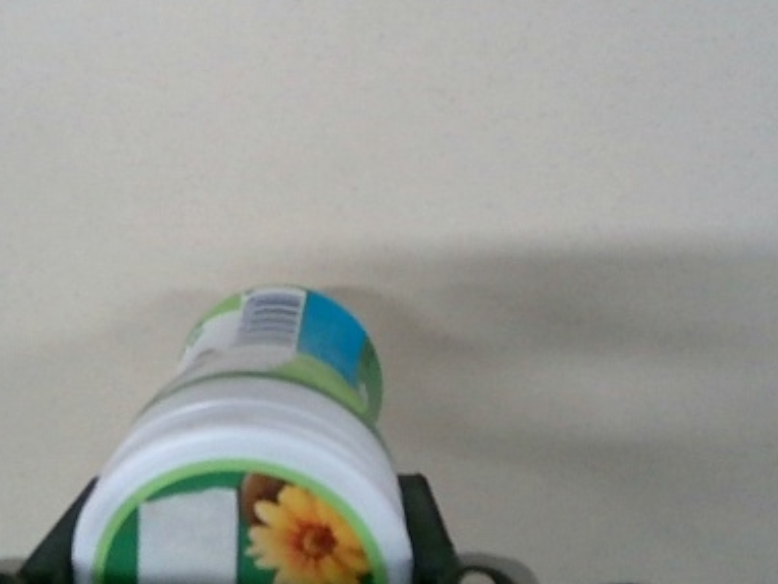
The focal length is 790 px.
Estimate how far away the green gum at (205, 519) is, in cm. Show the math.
Physical span ≈ 5.1 cm
Edge pixels: (72, 544), (397, 484)
Apparent span = sqrt((397 - 72)^2 + (544 - 484)^2) = 330 px
Depth = focal length * physical span / apparent span = 790 * 5.1 / 330 = 12.2 cm
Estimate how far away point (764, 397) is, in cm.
22.6
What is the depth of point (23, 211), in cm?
23.8
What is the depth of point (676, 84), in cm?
21.7
